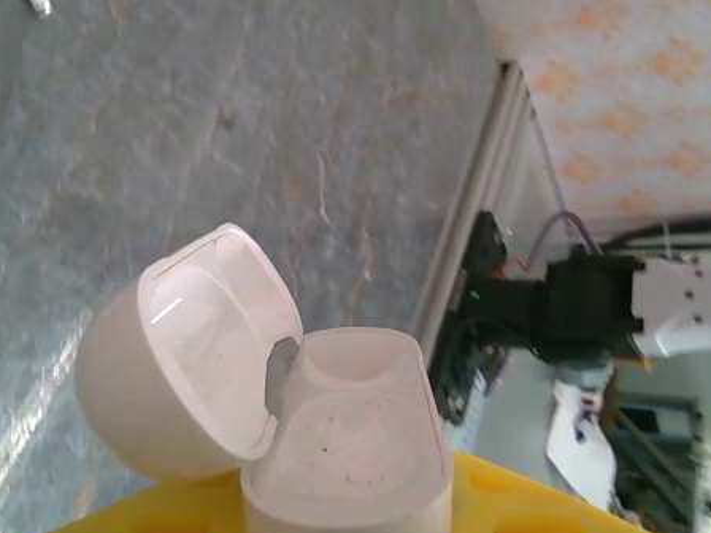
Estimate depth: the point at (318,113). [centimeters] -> About 37.5 cm from the camera.
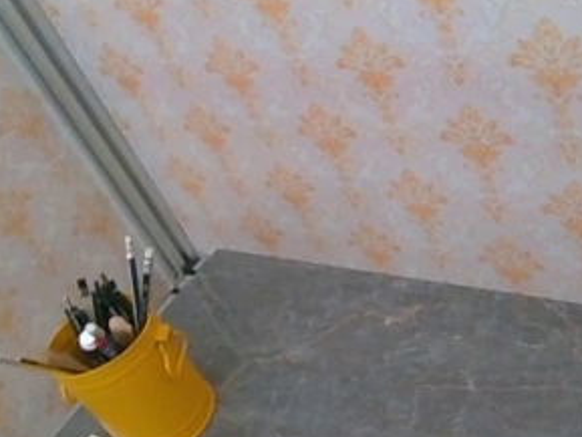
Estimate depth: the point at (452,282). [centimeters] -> About 70.2 cm from the camera.
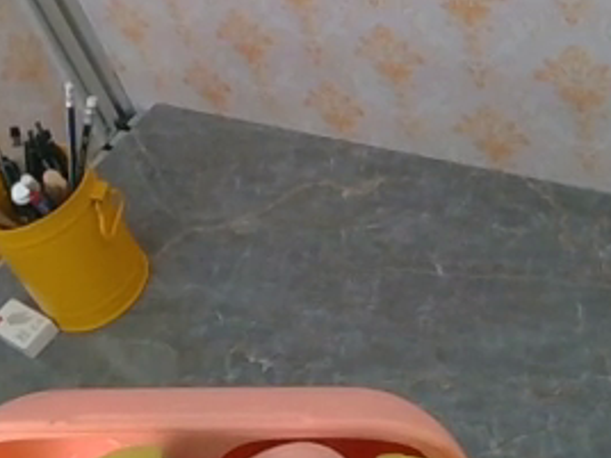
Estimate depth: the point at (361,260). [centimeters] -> About 66.0 cm from the camera.
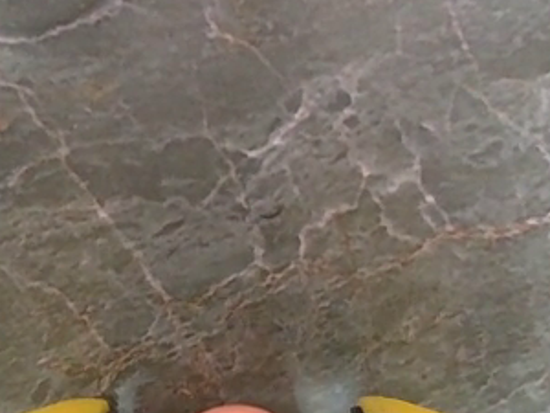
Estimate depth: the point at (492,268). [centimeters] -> About 8.9 cm from the camera.
